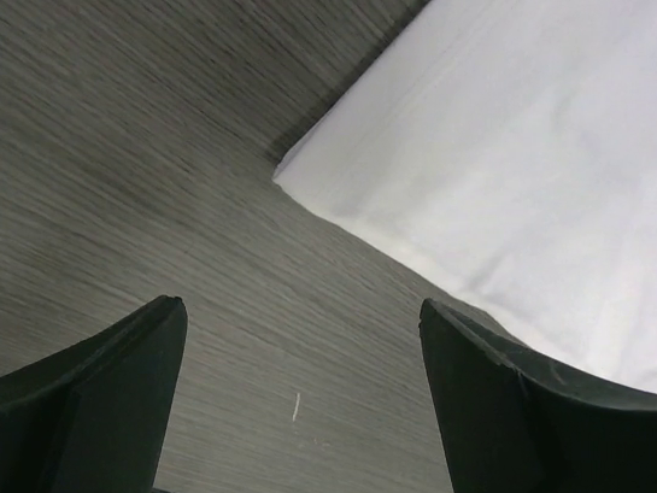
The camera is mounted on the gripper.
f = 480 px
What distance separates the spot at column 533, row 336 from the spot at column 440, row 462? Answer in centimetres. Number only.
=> 11.8
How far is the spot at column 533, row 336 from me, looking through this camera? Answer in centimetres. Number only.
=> 24.2
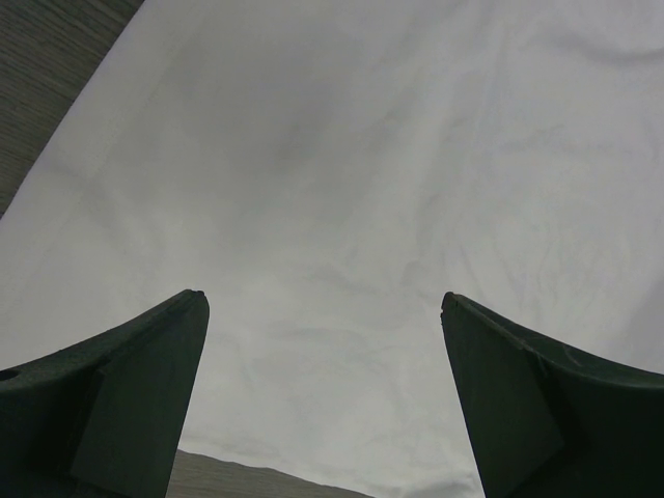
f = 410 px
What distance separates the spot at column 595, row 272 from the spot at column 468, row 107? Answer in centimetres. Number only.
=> 19.3
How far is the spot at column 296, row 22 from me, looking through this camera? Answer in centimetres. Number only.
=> 18.1
